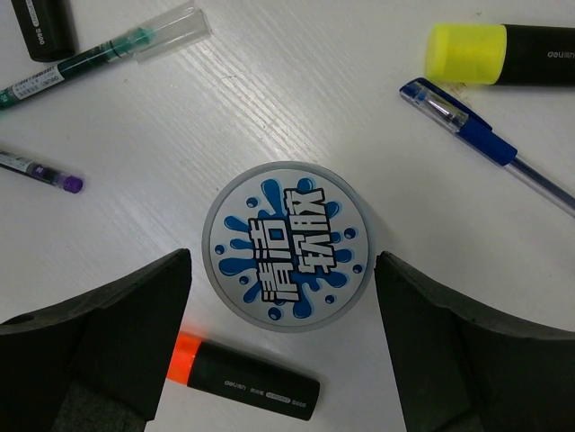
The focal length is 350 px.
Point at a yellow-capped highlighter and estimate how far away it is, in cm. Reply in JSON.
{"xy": [499, 54], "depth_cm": 16.2}
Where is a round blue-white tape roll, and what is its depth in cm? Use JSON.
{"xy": [288, 246], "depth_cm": 12.8}
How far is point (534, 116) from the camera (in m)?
0.178
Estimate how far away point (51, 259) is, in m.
0.212
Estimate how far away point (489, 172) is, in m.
0.184
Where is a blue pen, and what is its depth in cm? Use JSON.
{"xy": [485, 149], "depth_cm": 17.6}
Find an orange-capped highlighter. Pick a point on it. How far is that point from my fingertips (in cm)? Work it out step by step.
Where the fingertips would meet: at (281, 259), depth: about 14.9 cm
Orange-capped highlighter: at (242, 381), depth: about 19.6 cm
Ahead = object depth - fingertip depth = 19.6 - 14.9 = 4.7 cm
Right of the fingertips: about -2.4 cm
Down from the fingertips: about 7.4 cm
Straight-line distance = sqrt(ahead^2 + right^2 + down^2) = sqrt(4.7^2 + (-2.4)^2 + 7.4^2) = 9.1 cm
